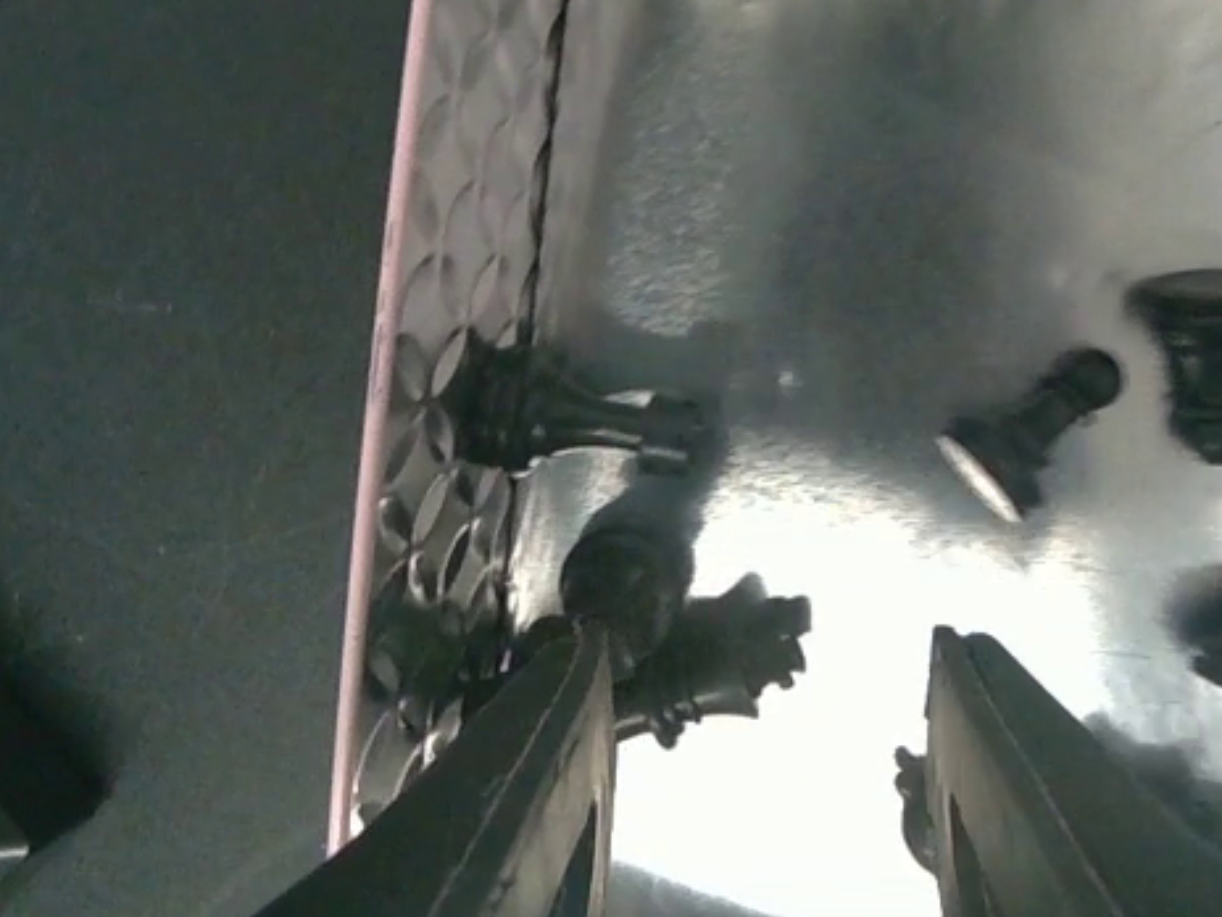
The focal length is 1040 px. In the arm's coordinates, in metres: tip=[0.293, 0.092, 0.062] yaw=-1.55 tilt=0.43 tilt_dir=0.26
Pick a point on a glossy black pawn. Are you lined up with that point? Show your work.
Glossy black pawn: pixel (1204, 314)
Spot straight below the gripper: (807, 555)
Offset right in the picture ≈ 0.051 m
Offset up in the picture ≈ 0.035 m
Picture right, in the arm's axes = (cos(yaw), sin(yaw)) = (cos(-1.55), sin(-1.55)) = (0.021, -1.000)
Picture up, in the arm's axes = (-sin(yaw), cos(yaw)) = (1.000, 0.021)
Move = offset right × picture right + offset up × picture up = 0.051 × (0.021, -1.000) + 0.035 × (1.000, 0.021) = (0.036, -0.050) m
New position = tip + move = (0.293, 0.092) + (0.036, -0.050) = (0.329, 0.042) m
Distance to move = √(0.036² + (-0.050)²) = 0.062 m
Lined up (within 0.02 m)? 0.062 ≥ 0.02, so no
